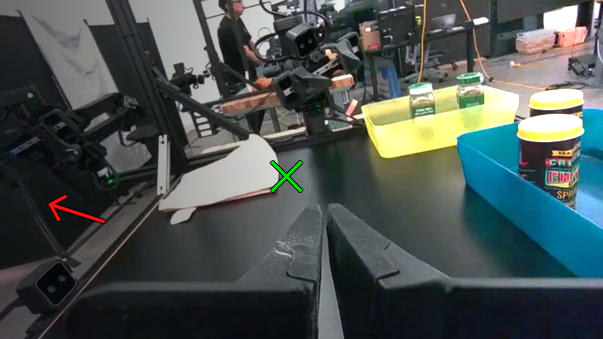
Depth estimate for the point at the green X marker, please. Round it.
2 feet or so.

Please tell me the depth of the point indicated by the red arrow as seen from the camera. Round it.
It's 8 feet away.

